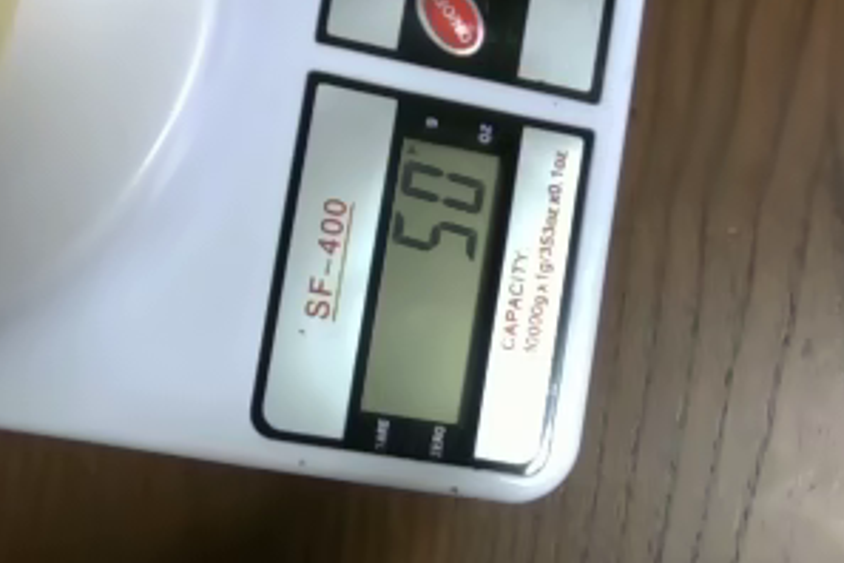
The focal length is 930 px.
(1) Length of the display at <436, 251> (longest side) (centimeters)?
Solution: Around 5.1 centimeters, longest side.
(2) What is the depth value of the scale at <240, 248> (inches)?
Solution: The scale at <240, 248> sits about 6.6 inches away.
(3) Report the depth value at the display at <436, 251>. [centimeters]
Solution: Around 17.5 centimeters.
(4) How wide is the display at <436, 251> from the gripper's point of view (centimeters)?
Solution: The display at <436, 251>: about 1.9 centimeters.
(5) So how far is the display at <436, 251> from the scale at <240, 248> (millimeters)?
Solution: Roughly 36 millimeters in a straight line.
